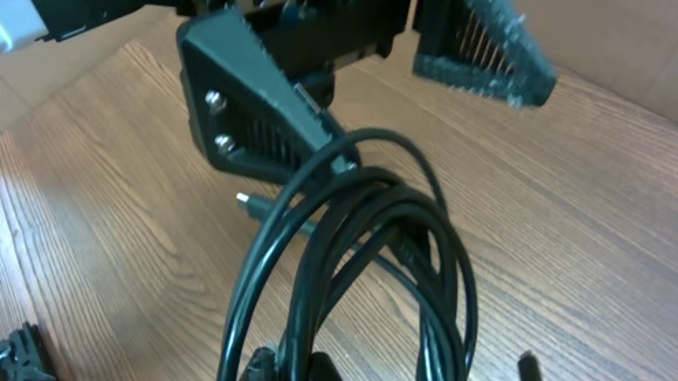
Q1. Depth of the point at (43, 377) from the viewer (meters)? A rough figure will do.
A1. The depth is 0.48 m.

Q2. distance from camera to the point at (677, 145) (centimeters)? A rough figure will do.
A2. I'd estimate 53 cm.

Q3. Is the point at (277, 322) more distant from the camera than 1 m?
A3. nope

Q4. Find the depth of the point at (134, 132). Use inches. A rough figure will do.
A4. The camera is 27 in from the point at (134, 132).

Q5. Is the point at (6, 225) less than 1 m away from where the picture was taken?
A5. yep

